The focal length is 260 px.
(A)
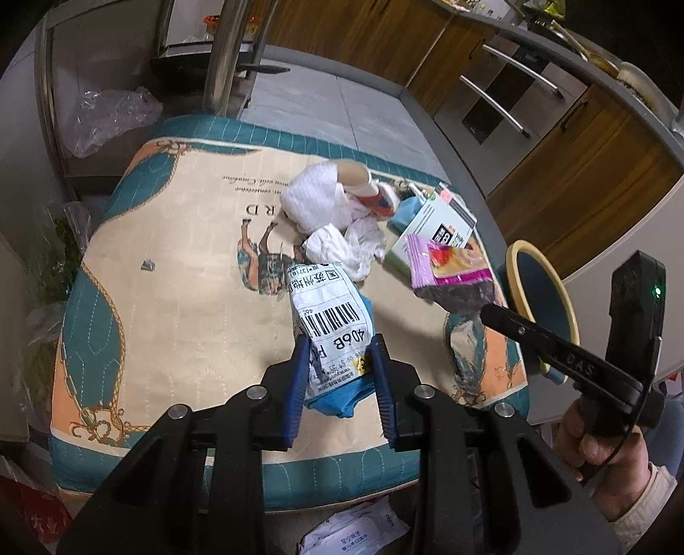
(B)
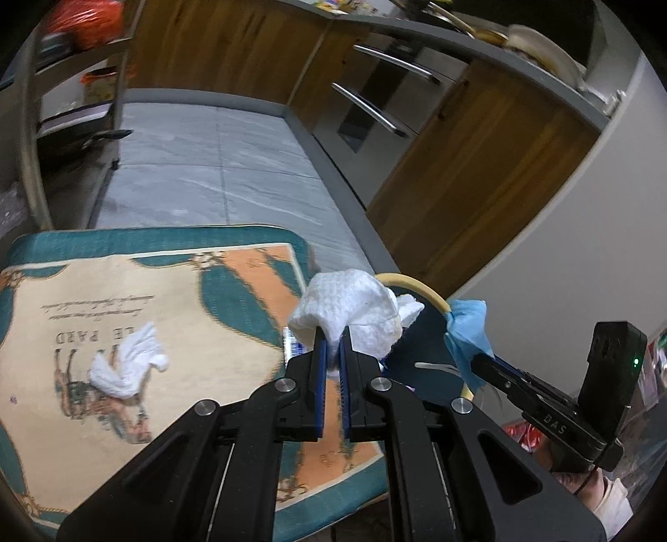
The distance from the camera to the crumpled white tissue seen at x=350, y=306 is 12.1 centimeters.
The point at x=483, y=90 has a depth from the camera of 43.2 centimeters.
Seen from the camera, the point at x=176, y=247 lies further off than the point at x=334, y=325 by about 18.3 centimeters.
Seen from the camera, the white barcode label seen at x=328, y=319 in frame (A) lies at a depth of 12.2 centimeters.
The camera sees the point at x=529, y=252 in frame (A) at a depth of 41.5 centimeters.
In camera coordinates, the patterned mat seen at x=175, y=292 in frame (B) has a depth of 26.8 centimeters.
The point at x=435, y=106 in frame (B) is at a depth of 56.3 centimeters.
